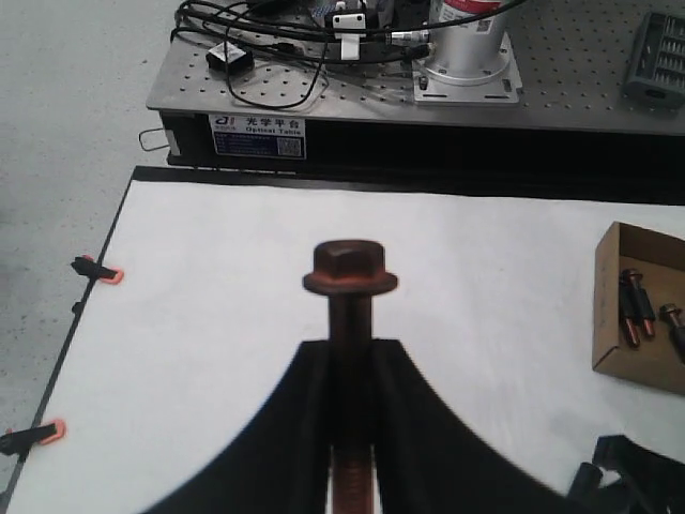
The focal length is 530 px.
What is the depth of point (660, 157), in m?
0.64
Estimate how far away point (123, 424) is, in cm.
46.2
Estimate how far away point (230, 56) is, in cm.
65.8
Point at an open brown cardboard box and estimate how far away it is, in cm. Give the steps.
Position in the image: (609, 311)
Endpoints: (638, 226), (638, 383)
Size in the image = 383 - 226 = 157 px
Real size ≈ 15.6 cm
Distance from the camera = focal length · real size / size in the image = 530 · 15.6 / 157 = 52.7 cm
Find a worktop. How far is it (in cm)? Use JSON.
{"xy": [237, 322], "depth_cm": 52.0}
